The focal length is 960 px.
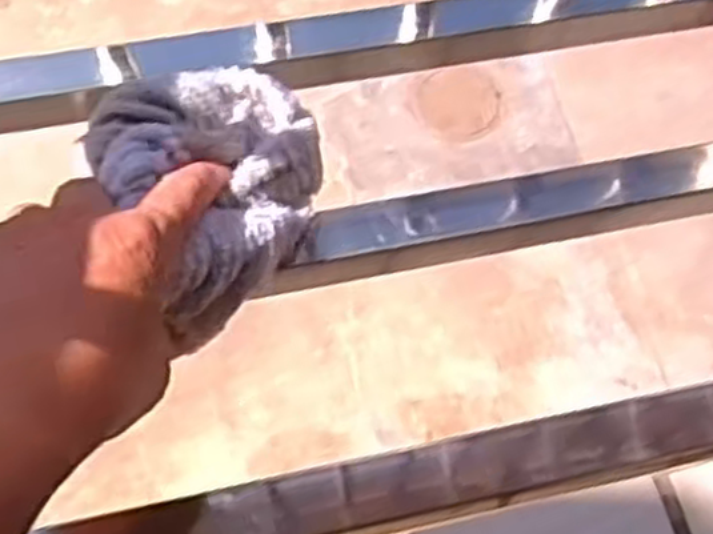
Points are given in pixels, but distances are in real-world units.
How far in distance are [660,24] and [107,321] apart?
36.0cm

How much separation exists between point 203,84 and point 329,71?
1.254 ft

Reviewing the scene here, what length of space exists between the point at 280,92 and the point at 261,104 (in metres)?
0.010

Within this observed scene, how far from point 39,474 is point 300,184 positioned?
0.172 meters

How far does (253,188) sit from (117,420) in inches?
4.58

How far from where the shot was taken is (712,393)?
37.7 cm

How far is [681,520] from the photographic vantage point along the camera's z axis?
359 mm

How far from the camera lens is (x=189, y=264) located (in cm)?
36.1

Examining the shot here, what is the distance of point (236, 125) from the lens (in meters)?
0.407

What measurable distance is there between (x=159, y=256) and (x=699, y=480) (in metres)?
0.215

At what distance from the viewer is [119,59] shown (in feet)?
2.056

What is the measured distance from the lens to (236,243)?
14.75 inches

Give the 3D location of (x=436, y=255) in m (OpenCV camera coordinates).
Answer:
(0.034, -0.006, 0.405)

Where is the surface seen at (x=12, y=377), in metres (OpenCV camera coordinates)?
(-0.095, 0.030, 0.282)

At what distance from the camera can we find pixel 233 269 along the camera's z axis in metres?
0.376

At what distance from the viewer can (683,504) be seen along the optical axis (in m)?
0.363

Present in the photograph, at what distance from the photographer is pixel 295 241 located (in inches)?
15.78

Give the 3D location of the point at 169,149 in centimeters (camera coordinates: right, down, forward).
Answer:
(-7.3, -4.7, 38.4)
